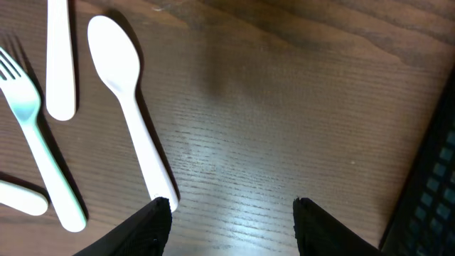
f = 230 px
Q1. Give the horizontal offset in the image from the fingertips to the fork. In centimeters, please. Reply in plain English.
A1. I'd say 16.2 centimetres left.

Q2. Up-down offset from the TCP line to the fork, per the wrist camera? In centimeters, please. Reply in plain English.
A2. Estimate: 2.3 centimetres up.

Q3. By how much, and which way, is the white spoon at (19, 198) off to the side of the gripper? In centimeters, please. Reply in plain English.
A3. 18.2 centimetres left.

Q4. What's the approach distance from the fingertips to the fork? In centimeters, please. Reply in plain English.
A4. I'd say 10.1 centimetres.

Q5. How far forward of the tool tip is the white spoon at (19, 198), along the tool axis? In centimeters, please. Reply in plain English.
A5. Close to 8.1 centimetres.

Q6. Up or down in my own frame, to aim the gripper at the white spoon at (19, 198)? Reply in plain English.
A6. It's down in the gripper's frame.

